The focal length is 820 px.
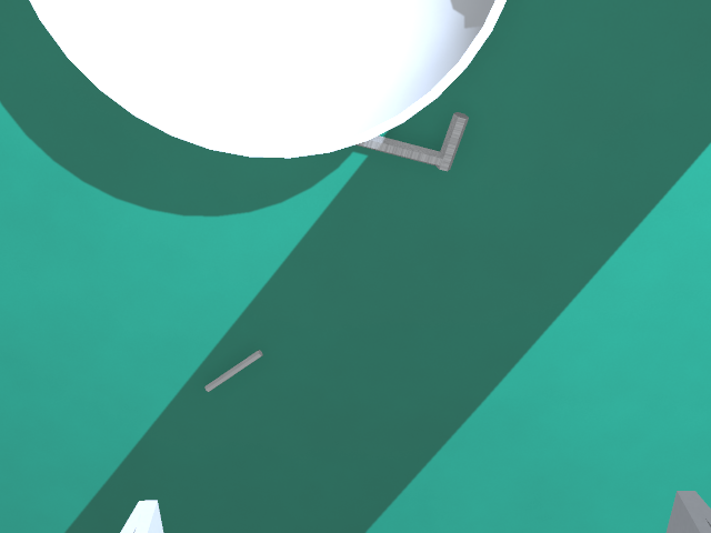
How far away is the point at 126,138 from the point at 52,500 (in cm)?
20.7

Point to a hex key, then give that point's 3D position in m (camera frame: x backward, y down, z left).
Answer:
[421, 152], at (-0.305, -0.042, -0.025)

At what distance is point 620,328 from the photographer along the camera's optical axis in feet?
1.152

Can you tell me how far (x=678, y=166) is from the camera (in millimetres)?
311

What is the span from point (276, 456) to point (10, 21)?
0.224 metres

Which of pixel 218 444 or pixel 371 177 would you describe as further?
pixel 218 444

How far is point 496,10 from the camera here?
0.769 ft

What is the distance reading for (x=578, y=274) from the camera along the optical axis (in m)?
0.337

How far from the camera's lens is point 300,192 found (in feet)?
1.050

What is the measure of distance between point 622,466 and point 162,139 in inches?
10.30

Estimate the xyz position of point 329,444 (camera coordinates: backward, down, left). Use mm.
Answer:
(-389, 85, 12)

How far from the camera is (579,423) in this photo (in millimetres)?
380

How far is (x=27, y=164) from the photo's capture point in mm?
316

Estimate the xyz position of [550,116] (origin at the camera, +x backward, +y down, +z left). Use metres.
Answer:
(-0.302, -0.055, -0.072)

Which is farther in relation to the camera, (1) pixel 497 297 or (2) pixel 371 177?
(1) pixel 497 297

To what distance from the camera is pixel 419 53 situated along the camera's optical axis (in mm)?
261

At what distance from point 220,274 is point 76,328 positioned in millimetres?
72

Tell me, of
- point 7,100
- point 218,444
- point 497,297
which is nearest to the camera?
point 7,100
